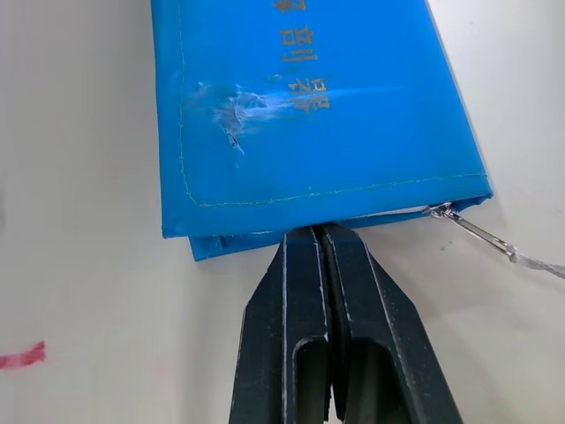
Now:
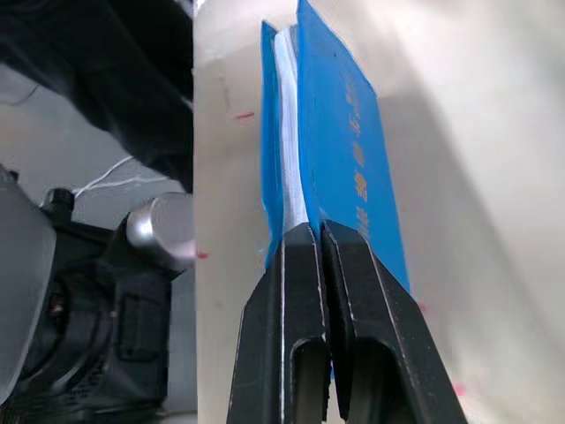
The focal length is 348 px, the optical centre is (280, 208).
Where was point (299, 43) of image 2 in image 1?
out of view
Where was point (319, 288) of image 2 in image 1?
on the gripper
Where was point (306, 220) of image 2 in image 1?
moved
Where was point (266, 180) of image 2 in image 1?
moved
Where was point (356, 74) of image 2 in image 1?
out of view
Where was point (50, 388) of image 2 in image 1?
out of view
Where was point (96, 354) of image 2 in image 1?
out of view
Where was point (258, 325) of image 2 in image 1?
on the gripper
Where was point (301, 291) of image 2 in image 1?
on the gripper
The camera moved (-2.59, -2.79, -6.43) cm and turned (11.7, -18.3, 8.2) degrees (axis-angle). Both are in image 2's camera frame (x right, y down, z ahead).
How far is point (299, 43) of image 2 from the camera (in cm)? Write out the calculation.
Same point in image 1: out of view, so can't triangulate
Depth by eye ≈ 14.1 cm
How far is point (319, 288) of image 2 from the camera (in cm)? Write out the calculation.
Same point in image 1: it moves with the camera, so can't triangulate
Depth by eye ≈ 6.5 cm
